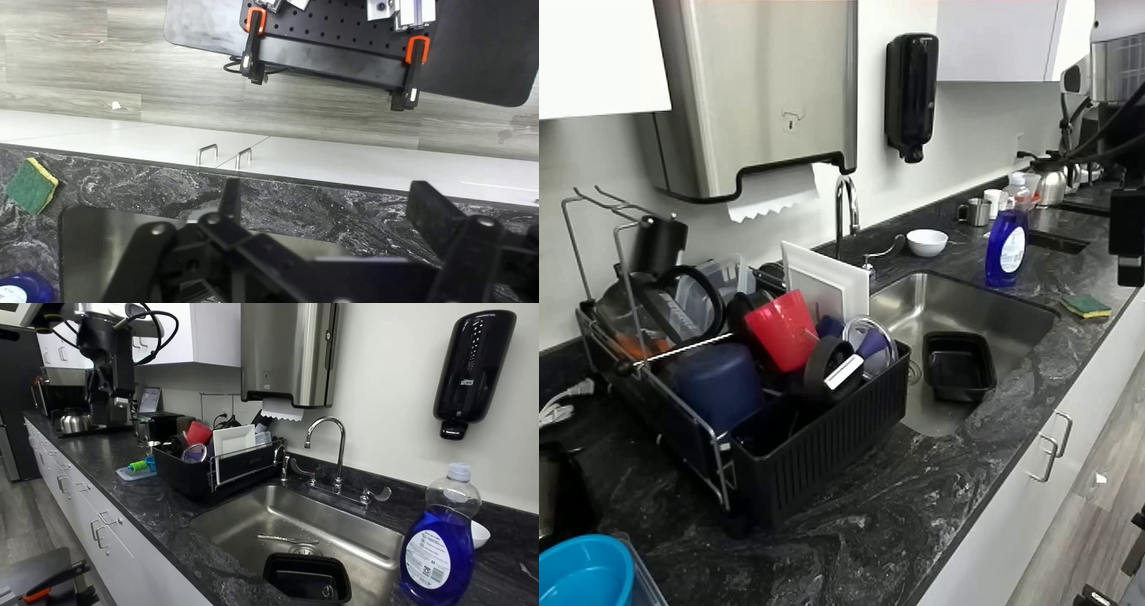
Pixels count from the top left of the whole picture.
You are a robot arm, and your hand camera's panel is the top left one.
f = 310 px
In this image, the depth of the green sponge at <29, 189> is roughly 21.9 in.
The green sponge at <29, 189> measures 3.2 in across.
